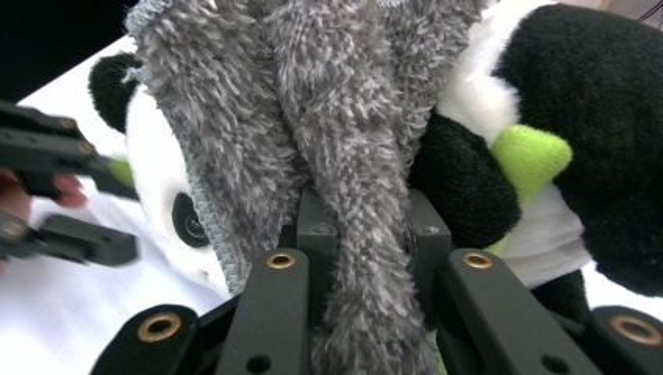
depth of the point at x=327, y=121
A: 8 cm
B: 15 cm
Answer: A
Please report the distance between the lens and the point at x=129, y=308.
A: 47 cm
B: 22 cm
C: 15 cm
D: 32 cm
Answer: B
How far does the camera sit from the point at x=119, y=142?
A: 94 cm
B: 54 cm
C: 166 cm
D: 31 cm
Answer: D
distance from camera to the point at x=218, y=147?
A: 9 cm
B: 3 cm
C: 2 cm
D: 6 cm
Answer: A
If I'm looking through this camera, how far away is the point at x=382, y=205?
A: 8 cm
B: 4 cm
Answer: A
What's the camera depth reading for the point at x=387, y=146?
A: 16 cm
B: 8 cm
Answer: B
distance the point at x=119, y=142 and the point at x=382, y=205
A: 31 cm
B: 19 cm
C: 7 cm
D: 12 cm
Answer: A
